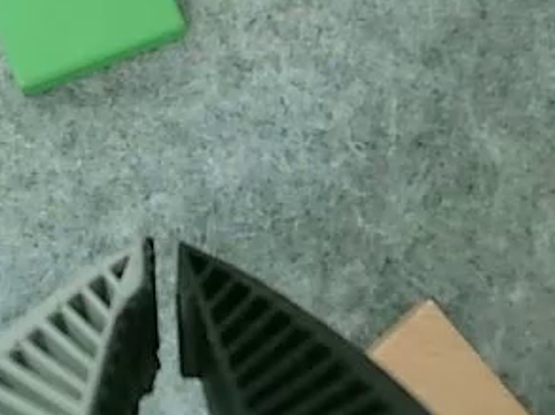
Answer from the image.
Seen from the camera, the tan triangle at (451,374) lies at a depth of 17.0 centimeters.
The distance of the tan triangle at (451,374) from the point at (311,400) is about 8.2 centimeters.
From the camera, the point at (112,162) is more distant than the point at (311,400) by 7.8 centimeters.
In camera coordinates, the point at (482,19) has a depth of 18.3 centimeters.
